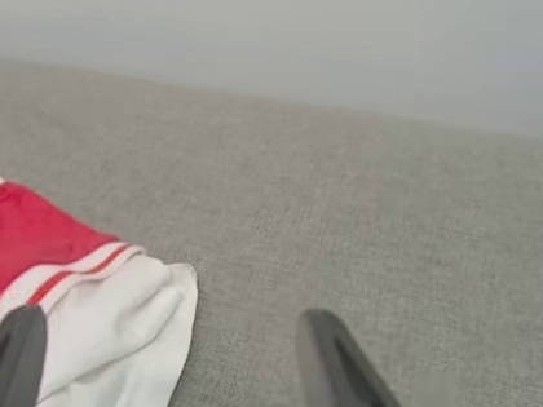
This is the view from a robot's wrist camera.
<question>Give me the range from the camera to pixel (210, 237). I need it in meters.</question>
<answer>About 0.293 m.</answer>
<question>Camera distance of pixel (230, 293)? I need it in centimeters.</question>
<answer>About 26.8 cm.</answer>
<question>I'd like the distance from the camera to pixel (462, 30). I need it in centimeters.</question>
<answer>About 52.5 cm.</answer>
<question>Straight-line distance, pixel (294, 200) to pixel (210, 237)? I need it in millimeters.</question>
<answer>About 47 mm.</answer>
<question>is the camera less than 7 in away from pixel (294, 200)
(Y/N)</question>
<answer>N.</answer>
